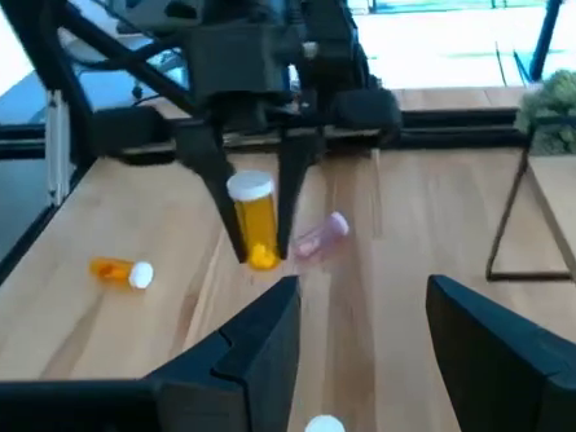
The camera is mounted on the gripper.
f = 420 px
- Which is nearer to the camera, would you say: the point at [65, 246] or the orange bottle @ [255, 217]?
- The orange bottle @ [255, 217].
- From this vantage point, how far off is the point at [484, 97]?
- 0.635 m.
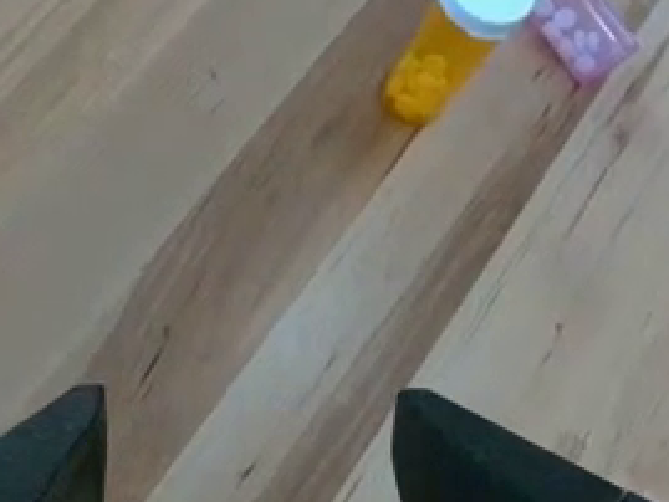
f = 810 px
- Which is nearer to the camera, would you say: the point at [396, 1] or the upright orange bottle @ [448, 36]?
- The upright orange bottle @ [448, 36].
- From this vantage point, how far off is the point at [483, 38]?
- 0.247 m.
